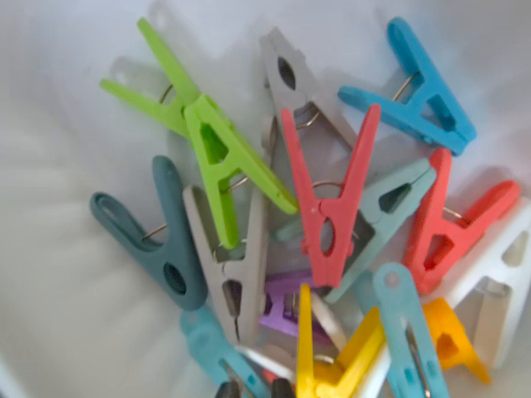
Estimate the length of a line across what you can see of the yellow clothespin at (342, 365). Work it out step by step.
Actual size ≈ 2.4 cm
Endpoints: (297, 364), (369, 366)
Size in pixels = √((369 − 297)² + (366 − 364)²) = 72 px
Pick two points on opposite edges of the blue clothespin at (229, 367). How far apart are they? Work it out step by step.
Actual size ≈ 1.5 cm
Endpoints: (213, 380), (243, 357)
Size in pixels = √((243 − 213)² + (380 − 357)²) = 38 px
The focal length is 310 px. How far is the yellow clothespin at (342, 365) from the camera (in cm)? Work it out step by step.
Distance = focal length × actual size / size in pixels = 310 × 2.4 / 72 = 10.3 cm
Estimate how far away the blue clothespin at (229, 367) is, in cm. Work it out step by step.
Distance = focal length × actual size / size in pixels = 310 × 1.5 / 38 = 12.2 cm
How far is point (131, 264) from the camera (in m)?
0.121
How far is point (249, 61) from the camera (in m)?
0.120
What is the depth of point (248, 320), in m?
0.110
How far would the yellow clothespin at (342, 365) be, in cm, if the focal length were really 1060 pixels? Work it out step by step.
Distance = focal length × actual size / size in pixels = 1060 × 2.4 / 72 = 35.3 cm
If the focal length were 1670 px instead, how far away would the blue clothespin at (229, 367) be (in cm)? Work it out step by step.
Distance = focal length × actual size / size in pixels = 1670 × 1.5 / 38 = 65.9 cm
